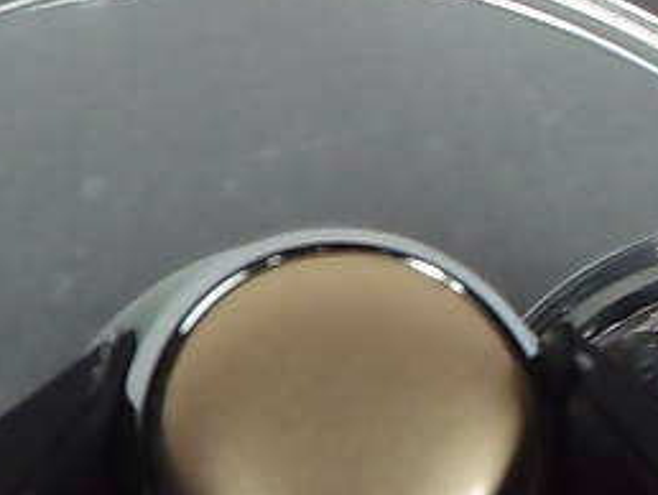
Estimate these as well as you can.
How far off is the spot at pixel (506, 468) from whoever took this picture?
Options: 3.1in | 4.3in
4.3in
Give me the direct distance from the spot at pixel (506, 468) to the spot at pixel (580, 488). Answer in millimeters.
11mm.
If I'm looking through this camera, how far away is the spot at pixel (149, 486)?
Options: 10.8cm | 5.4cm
10.8cm
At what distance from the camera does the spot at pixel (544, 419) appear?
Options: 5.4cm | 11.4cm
11.4cm
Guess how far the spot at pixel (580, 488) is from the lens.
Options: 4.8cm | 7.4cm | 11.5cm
11.5cm
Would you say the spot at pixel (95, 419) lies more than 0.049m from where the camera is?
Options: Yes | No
Yes
